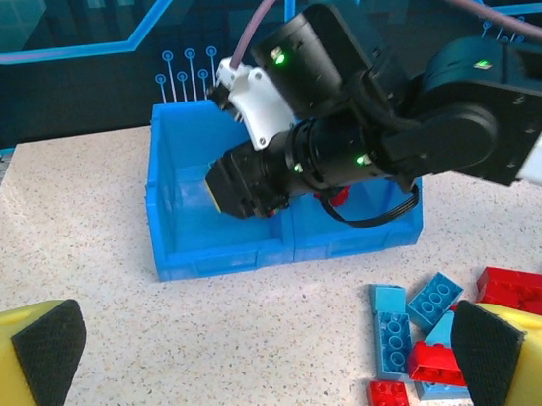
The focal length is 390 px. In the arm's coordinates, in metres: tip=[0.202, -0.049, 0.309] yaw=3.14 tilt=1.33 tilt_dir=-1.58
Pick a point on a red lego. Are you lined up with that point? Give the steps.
Red lego: pixel (388, 402)
Spot straight below the gripper: below the image
Error right in the image ≈ 0.109 m
Error up in the image ≈ 0.080 m
Image right, in the arm's axes = (cos(yaw), sin(yaw)) = (cos(3.14), sin(3.14)) = (-1.000, 0.002)
Image up, in the arm's axes = (-sin(yaw), cos(yaw)) = (-0.002, -1.000)
Move = error right · image right + error up · image up = 0.109 · (-1.000, 0.002) + 0.080 · (-0.002, -1.000) = (-0.109, -0.080) m
Target = tip + move = (0.202, -0.049) + (-0.109, -0.080) = (0.093, -0.129) m
Distance to move = √((-0.109)² + (-0.080)²) = 0.135 m
Lined up (within 0.02 m)? 0.135 ≥ 0.02, so no
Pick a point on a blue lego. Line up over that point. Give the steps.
Blue lego: pixel (432, 302)
Spot straight below the gripper: below the image
Error right in the image ≈ 0.178 m
Error up in the image ≈ 0.178 m
Image right, in the arm's axes = (cos(yaw), sin(yaw)) = (cos(3.14), sin(3.14)) = (-1.000, 0.002)
Image up, in the arm's axes = (-sin(yaw), cos(yaw)) = (-0.002, -1.000)
Move = error right · image right + error up · image up = 0.178 · (-1.000, 0.002) + 0.178 · (-0.002, -1.000) = (-0.178, -0.178) m
Target = tip + move = (0.202, -0.049) + (-0.178, -0.178) = (0.024, -0.227) m
Distance to move = √((-0.178)² + (-0.178)²) = 0.252 m
Lined up before the move (within 0.02 m)? 0.252 ≥ 0.02, so no
